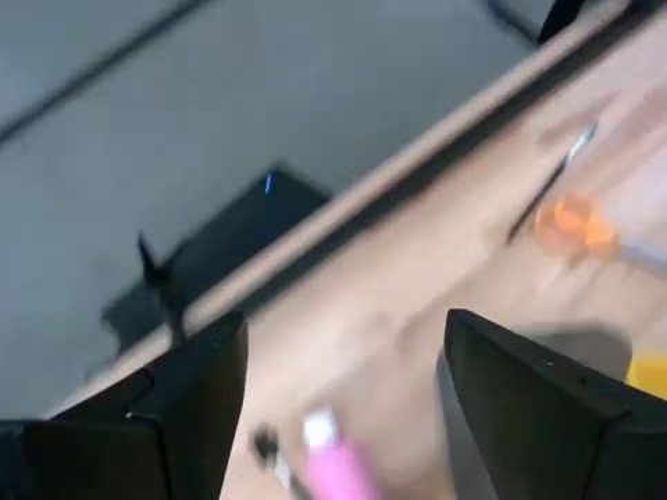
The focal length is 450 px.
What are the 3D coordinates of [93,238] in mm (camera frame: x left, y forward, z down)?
(821, 1497, -40)

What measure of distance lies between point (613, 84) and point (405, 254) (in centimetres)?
29.1

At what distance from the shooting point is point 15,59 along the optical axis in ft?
5.903

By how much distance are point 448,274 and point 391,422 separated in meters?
0.148

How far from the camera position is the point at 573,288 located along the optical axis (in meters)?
0.422

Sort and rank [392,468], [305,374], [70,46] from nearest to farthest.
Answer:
[392,468], [305,374], [70,46]

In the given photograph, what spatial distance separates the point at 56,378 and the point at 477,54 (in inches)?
68.65

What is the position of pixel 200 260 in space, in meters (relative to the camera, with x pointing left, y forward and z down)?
(0.252, 0.841, 0.020)

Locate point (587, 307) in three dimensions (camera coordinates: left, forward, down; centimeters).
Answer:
(-22.9, 41.5, 5.2)

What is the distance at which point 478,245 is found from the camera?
1.454ft

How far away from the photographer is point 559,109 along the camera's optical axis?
0.482 m

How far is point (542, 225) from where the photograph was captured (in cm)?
44.3

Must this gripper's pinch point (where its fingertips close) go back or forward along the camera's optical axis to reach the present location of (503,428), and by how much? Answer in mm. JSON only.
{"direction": "back", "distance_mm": 27}

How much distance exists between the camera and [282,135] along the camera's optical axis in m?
1.545

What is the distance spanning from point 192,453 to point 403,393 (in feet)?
1.187

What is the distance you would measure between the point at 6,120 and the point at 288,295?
1.859m

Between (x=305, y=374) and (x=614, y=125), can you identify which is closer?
(x=305, y=374)

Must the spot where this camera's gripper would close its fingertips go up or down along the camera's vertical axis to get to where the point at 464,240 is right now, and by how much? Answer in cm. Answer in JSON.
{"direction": "up", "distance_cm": 2.9}

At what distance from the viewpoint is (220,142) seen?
1.564 m

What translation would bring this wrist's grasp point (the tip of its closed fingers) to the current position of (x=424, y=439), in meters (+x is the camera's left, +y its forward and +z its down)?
(-0.074, 0.282, 0.145)

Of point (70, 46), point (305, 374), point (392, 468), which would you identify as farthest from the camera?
point (70, 46)

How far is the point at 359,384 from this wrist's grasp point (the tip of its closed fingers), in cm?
31.9

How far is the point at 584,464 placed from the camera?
2.48 inches

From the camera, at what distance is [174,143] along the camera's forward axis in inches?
62.33

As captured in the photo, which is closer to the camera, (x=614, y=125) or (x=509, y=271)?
(x=509, y=271)

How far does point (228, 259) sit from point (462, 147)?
50.8 cm

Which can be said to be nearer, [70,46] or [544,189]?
[544,189]
